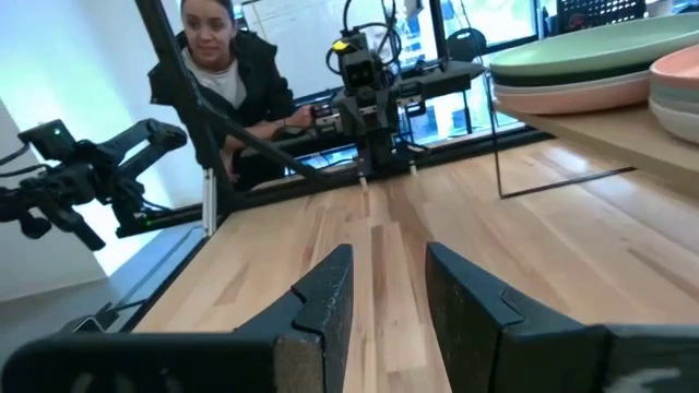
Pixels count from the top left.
Before approaching the peach plate located at 625,93, how far must I move horizontally and vertically to be lined up?
0.210 m right / 0.034 m up

Question for the scene: gripper goes 0.36 m ahead in its facing direction — is the peach plate located at 625,93 still beyond it?
No

